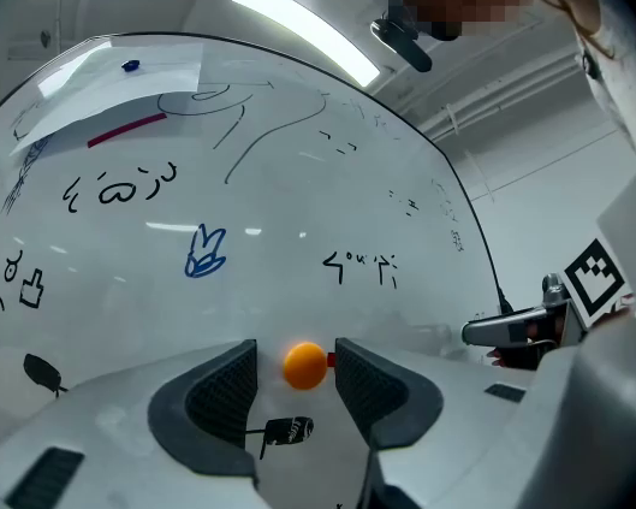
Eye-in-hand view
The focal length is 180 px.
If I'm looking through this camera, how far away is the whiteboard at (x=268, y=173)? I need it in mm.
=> 148 mm.
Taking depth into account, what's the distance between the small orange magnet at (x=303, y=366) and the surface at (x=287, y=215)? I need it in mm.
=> 110 mm.
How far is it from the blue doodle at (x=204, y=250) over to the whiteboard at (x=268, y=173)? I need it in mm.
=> 88 mm.
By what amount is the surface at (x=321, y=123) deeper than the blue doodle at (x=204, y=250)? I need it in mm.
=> 121 mm.
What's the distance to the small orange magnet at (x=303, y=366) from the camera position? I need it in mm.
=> 103 mm.
